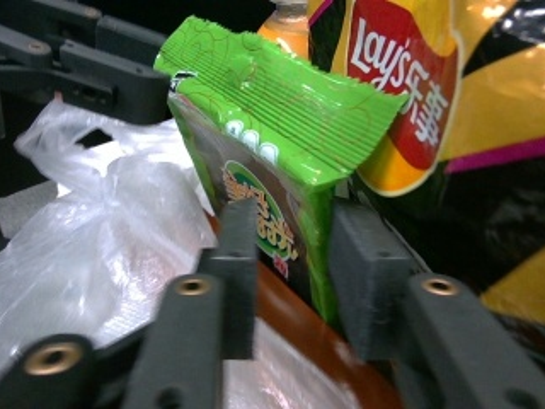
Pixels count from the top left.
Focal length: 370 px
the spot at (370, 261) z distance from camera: 7.4 cm
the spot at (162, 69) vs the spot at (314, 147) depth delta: 4.8 cm
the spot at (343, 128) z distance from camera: 9.2 cm
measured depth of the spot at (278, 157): 9.2 cm
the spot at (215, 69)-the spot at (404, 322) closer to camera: the spot at (404, 322)
